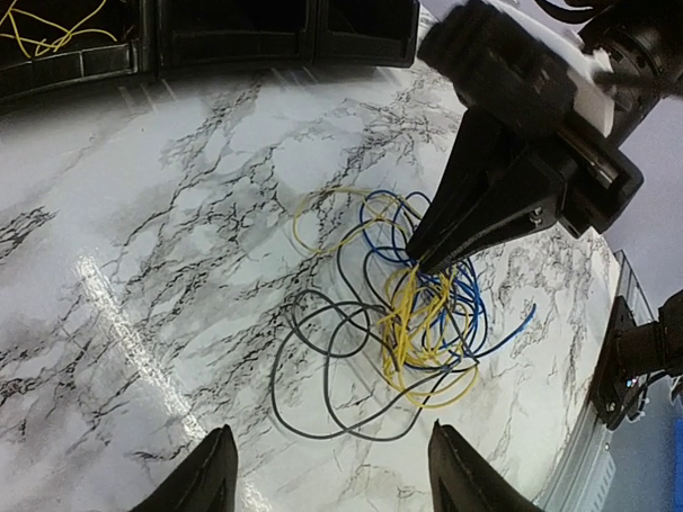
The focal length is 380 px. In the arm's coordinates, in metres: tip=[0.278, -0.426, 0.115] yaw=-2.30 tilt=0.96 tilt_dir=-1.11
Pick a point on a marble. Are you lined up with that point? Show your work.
Marble: at (133, 265)
Where the gripper would land if lowered straight down: (241, 431)
Gap right in the picture ≈ -0.064 m
Gap up in the picture ≈ 0.081 m
Picture right, in the arm's axes = (cos(yaw), sin(yaw)) = (cos(-2.30), sin(-2.30)) = (-0.666, -0.746)
Picture up, in the arm's axes = (-sin(yaw), cos(yaw)) = (0.746, -0.666)
Move = gap right * picture right + gap up * picture up = -0.064 * (-0.666, -0.746) + 0.081 * (0.746, -0.666) = (0.103, -0.006) m
Target = tip + move = (0.278, -0.426) + (0.103, -0.006) = (0.381, -0.432) m
Length of the move = sqrt(0.103^2 + (-0.006)^2) = 0.103 m
Lined up (within 0.02 m)? 0.103 >= 0.02, so no
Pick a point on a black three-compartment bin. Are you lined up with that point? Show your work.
Black three-compartment bin: at (43, 33)
Where the gripper would land if lowered straight down: (241, 431)
Gap right in the picture ≈ -0.187 m
Gap up in the picture ≈ 0.241 m
Picture right, in the arm's axes = (cos(yaw), sin(yaw)) = (cos(-2.30), sin(-2.30)) = (-0.666, -0.746)
Picture up, in the arm's axes = (-sin(yaw), cos(yaw)) = (0.746, -0.666)
Move = gap right * picture right + gap up * picture up = -0.187 * (-0.666, -0.746) + 0.241 * (0.746, -0.666) = (0.304, -0.021) m
Target = tip + move = (0.278, -0.426) + (0.304, -0.021) = (0.582, -0.447) m
Length of the move = sqrt(0.304^2 + (-0.021)^2) = 0.305 m
Lined up (within 0.02 m)? 0.305 >= 0.02, so no
